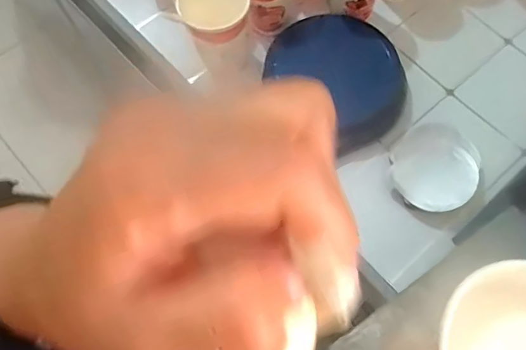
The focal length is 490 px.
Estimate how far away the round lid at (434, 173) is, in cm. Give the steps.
Endpoints: (389, 168), (480, 168)
Actual span ≈ 8.8 cm
Span in the image = 480 − 389 = 91 px
Depth = focal length × actual span ÷ span in the image = 490 × 8.8 ÷ 91 = 47.4 cm
